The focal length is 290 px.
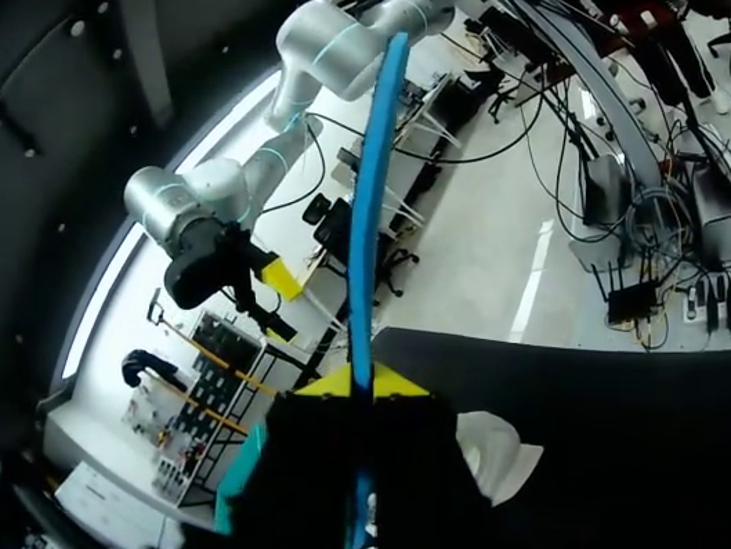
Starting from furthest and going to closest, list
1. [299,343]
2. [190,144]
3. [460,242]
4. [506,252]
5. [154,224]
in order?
[299,343], [190,144], [460,242], [506,252], [154,224]

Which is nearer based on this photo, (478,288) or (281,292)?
(281,292)

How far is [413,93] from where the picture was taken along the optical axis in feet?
12.56

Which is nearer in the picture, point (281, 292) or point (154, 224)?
point (281, 292)

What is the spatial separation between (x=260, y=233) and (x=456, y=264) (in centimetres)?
220.1

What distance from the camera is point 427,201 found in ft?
11.50

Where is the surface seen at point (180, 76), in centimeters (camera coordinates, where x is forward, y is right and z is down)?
(246.4, -232.7, -246.4)

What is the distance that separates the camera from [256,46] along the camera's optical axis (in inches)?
119.92

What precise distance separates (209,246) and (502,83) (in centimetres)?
432.2

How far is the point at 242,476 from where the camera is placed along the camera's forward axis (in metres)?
0.61

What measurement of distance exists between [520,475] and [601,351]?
16.8cm

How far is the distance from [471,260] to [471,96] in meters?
3.36

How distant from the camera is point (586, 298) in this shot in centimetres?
90.6

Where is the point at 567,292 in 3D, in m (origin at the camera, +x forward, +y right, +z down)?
(1.112, 0.933, 0.093)

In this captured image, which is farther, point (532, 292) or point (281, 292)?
point (532, 292)

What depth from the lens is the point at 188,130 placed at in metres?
2.71

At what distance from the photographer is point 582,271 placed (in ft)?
3.54

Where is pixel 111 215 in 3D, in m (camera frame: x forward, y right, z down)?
(2.304, -2.880, -0.637)

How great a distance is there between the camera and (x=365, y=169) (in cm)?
8.6

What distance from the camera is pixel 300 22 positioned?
12.11 inches

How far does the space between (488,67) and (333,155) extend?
2338mm

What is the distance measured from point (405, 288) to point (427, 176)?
199.9cm

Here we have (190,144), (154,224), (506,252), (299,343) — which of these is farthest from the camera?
(299,343)
